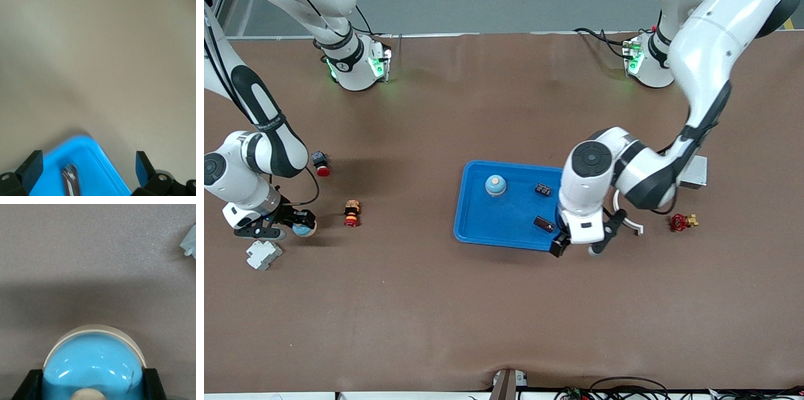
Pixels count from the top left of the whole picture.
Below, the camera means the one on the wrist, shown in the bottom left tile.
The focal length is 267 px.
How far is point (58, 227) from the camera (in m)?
0.162
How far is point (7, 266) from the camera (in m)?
0.164
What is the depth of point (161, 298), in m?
0.163
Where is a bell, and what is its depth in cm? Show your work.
Pixel: (93, 394)
Opposite edges: (43, 381), (142, 386)
Span in the image = √((142 - 43)² + (386 - 381)²) = 99 px
Real span ≈ 5.2 cm
Distance = focal length · real span / span in the image = 267 · 5.2 / 99 = 14.0 cm
